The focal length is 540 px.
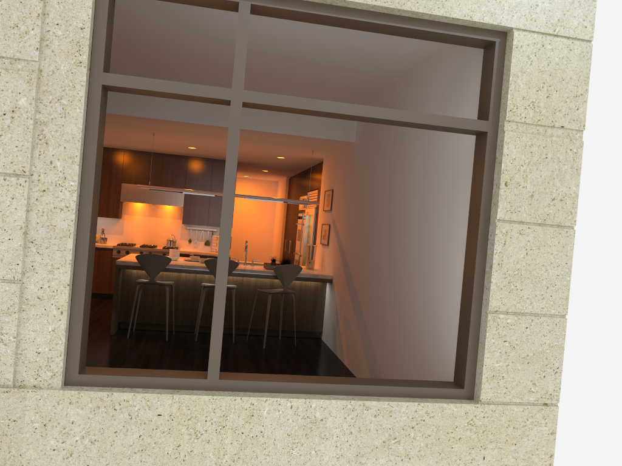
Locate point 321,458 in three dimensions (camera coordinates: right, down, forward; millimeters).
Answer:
(59, 1254, 2993)

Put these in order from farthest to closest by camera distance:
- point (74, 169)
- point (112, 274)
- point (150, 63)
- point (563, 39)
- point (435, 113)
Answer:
1. point (112, 274)
2. point (150, 63)
3. point (435, 113)
4. point (563, 39)
5. point (74, 169)

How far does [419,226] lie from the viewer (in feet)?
14.1

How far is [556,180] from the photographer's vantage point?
319 cm

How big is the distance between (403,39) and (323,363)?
11.9 feet

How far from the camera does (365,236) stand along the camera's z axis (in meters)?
5.72

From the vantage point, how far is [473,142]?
3.51 m

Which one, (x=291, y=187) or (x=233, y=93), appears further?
(x=291, y=187)

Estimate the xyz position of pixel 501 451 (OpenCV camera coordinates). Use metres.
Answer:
(1.12, 1.29, 3.18)

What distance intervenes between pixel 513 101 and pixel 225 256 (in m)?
1.88

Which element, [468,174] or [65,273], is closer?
[65,273]

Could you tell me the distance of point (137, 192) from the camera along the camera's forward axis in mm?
9428

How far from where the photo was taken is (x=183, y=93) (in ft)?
9.52

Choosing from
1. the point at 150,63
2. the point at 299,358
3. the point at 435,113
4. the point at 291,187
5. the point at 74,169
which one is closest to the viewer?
the point at 74,169

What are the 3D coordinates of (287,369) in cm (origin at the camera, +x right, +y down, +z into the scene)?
(-25, 145, 570)

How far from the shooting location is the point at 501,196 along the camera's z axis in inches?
123

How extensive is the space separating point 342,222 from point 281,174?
5126mm

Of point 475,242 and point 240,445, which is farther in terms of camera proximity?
point 475,242

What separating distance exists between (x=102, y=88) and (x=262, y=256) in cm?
1095

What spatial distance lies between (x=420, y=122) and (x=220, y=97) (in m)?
1.14

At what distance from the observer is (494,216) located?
3160mm

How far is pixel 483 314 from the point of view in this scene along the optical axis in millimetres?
3197

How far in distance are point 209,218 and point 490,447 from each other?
23.9ft
